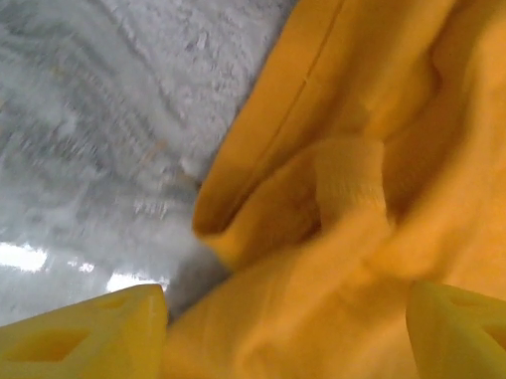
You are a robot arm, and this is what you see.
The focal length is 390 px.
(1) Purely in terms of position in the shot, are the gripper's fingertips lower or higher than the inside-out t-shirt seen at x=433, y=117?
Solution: lower
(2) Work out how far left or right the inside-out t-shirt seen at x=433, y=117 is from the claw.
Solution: 0.057 m to the right
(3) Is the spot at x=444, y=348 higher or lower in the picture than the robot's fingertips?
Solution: lower
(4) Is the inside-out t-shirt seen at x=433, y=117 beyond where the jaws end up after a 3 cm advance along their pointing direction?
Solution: yes
